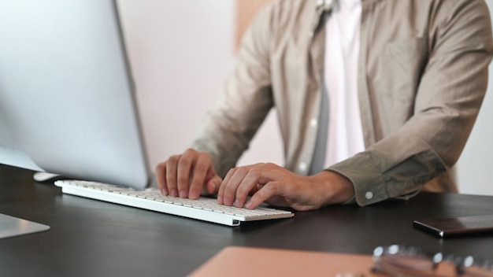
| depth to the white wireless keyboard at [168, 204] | 4.7 ft |
